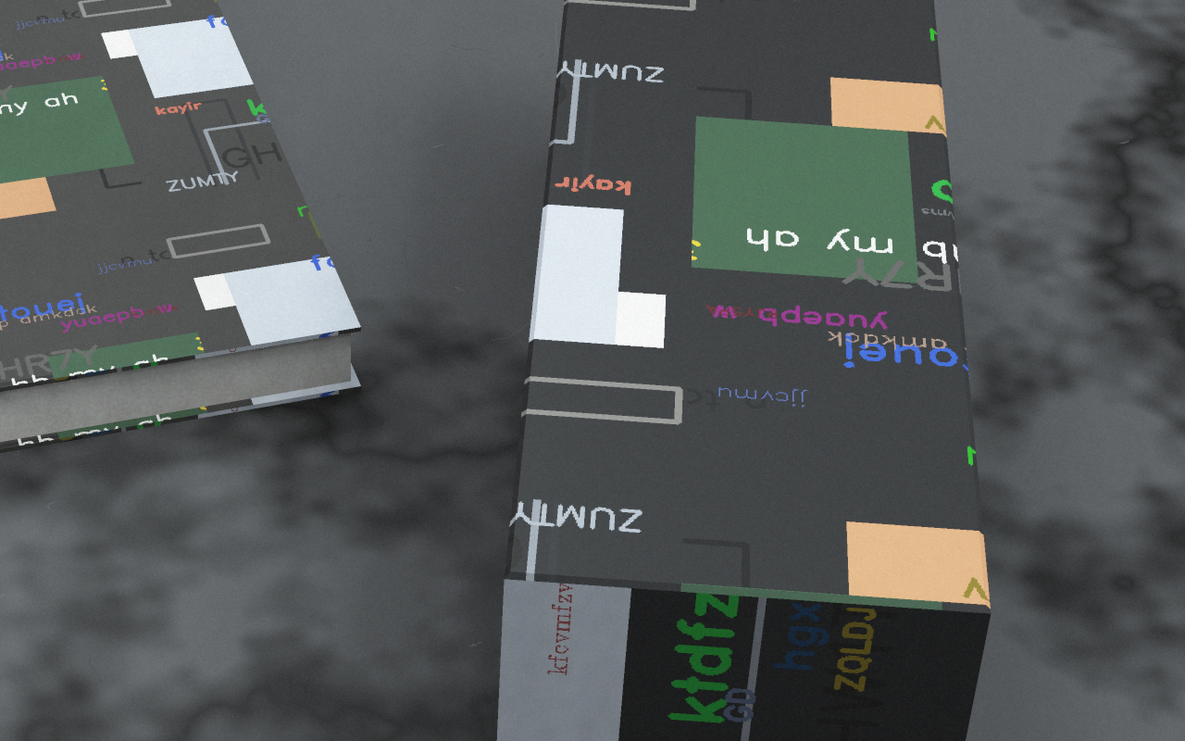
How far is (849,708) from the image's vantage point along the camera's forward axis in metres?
0.408

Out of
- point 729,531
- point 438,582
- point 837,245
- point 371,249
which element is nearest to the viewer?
point 729,531

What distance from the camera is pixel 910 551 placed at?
0.403m

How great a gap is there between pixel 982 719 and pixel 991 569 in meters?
0.038

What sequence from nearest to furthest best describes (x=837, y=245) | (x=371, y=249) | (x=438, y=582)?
(x=837, y=245) < (x=438, y=582) < (x=371, y=249)

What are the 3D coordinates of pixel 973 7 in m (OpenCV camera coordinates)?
(0.091, -0.086, 0.660)

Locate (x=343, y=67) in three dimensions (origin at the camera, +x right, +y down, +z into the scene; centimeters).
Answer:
(-5.6, -6.9, 62.6)

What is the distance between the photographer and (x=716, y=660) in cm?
40.3

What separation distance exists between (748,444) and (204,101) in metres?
0.207

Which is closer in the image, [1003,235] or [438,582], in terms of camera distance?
[438,582]

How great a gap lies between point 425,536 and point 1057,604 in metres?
0.116

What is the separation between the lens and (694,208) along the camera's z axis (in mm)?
466

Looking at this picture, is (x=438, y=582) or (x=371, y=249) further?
(x=371, y=249)

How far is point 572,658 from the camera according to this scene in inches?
15.92

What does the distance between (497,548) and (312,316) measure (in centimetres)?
6.1

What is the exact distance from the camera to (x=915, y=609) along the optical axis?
39.5 cm

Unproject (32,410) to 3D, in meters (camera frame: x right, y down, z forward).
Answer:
(-0.104, 0.008, 0.517)

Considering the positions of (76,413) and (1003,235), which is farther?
(1003,235)

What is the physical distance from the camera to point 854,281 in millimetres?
453

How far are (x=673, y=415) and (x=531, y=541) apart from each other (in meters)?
0.036

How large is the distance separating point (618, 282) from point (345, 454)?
0.094 m

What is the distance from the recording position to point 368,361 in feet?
1.787

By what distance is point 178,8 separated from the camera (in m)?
0.612
